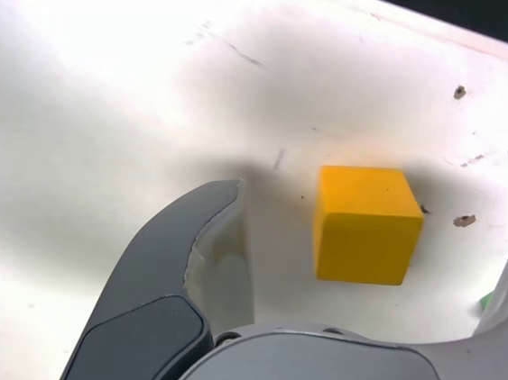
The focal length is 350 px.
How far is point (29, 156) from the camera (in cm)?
19.3
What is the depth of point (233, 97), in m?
0.160
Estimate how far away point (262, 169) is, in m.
0.181
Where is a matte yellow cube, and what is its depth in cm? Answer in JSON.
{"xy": [368, 218], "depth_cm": 14.2}
